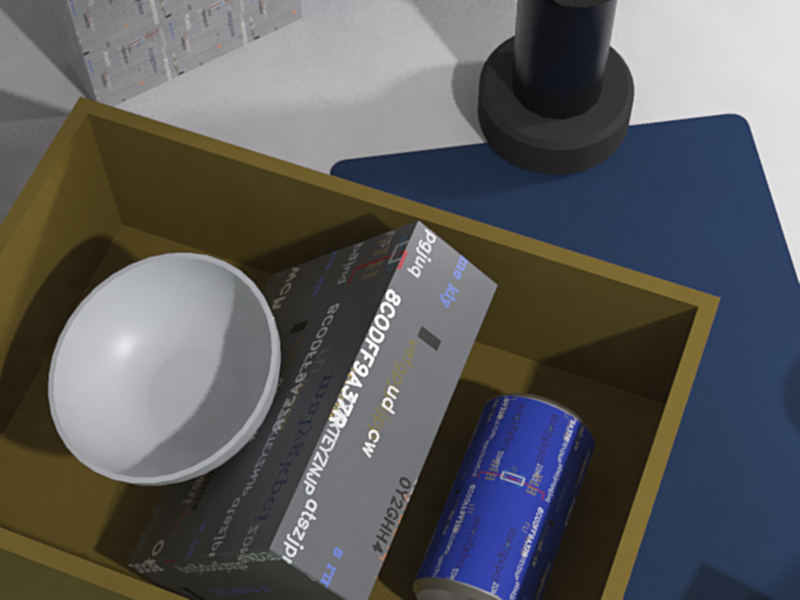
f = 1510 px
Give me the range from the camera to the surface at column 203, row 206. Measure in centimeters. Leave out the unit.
90.5
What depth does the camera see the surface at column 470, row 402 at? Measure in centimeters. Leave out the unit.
89.8
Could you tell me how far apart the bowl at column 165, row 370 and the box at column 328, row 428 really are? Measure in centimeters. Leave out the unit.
13.9
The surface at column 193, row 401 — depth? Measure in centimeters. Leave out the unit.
81.5
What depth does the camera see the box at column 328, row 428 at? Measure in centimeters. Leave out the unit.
72.8
